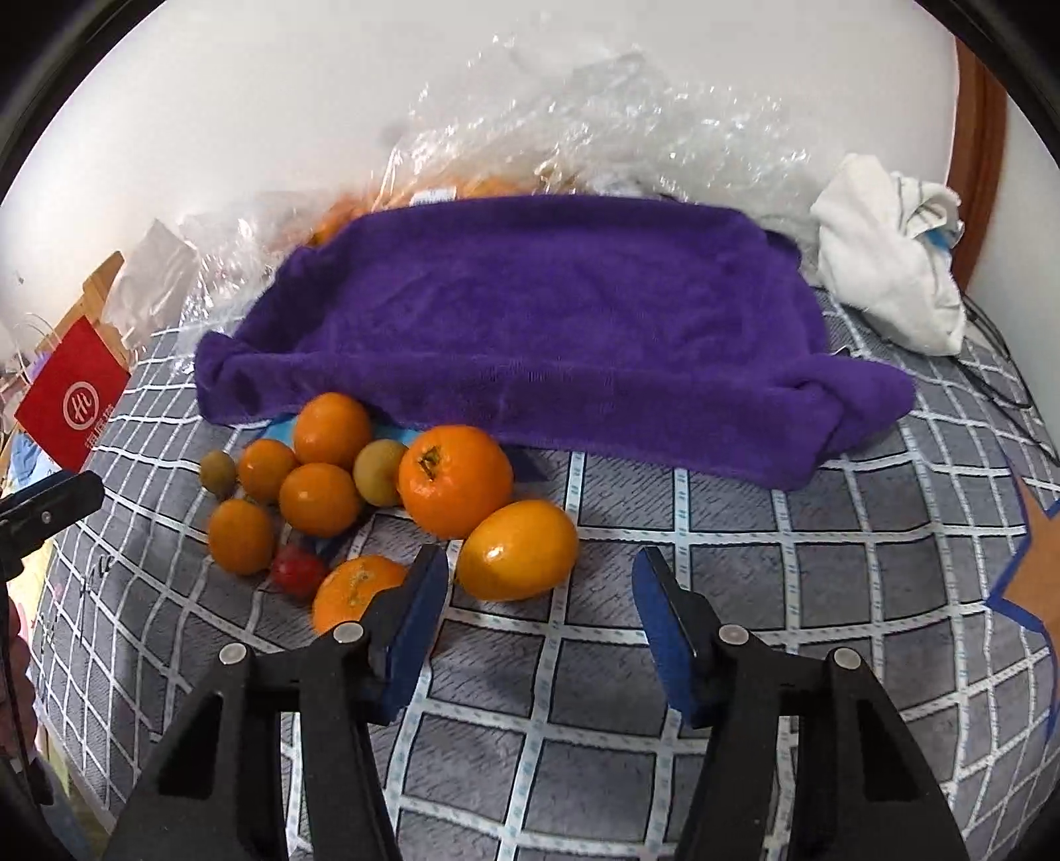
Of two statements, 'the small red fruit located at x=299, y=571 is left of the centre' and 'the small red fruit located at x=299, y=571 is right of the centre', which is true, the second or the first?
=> the first
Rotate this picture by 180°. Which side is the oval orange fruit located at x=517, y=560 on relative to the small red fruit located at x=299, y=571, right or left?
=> left
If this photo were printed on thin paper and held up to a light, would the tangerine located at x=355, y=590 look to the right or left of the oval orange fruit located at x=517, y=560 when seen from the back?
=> right
